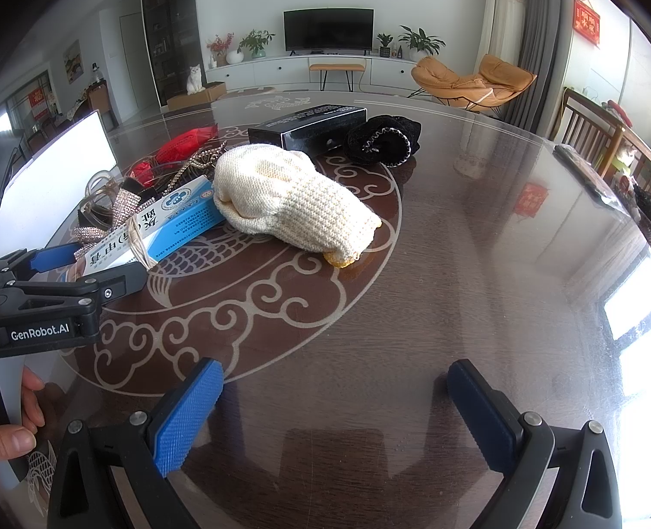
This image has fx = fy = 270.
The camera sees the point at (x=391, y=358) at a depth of 11 centimeters.
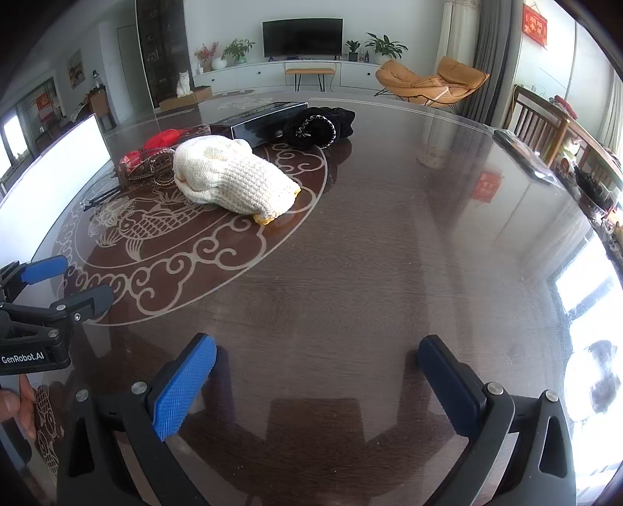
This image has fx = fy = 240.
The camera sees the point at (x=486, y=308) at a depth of 12 centimeters.
